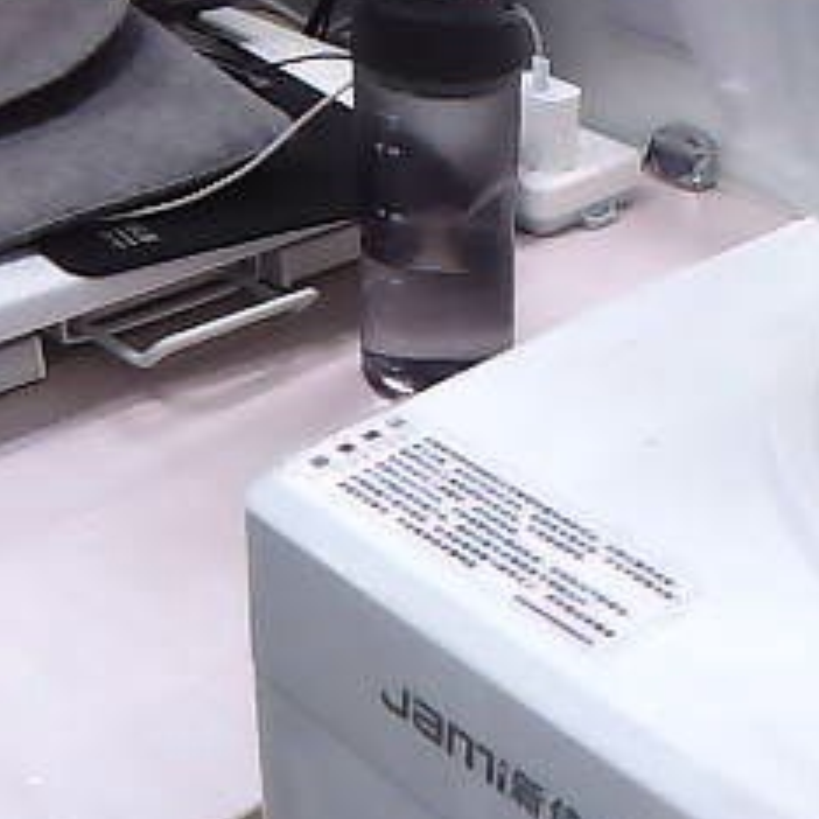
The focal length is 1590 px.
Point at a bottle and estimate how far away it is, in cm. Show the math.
Pixel: (442, 40)
Endpoints: (363, 155), (517, 150)
Apparent span = √((517 − 363)² + (155 − 150)²) = 154 px
Physical span ≈ 6.5 cm
Distance from the camera = focal length × physical span / apparent span = 1590 × 6.5 / 154 = 67.1 cm
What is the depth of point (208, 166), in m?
0.735
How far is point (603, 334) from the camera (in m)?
0.351
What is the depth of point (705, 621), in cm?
27.4
